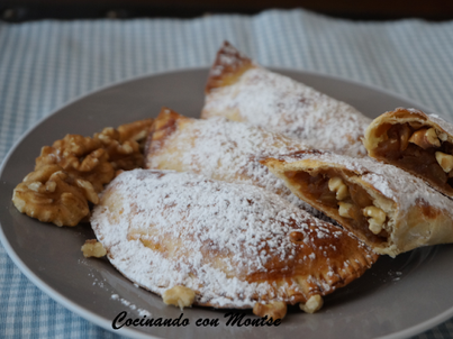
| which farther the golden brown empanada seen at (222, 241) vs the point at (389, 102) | the point at (389, 102) |
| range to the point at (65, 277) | 31.7 cm |
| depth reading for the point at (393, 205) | 32.6 cm |
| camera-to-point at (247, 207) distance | 33.3 cm |
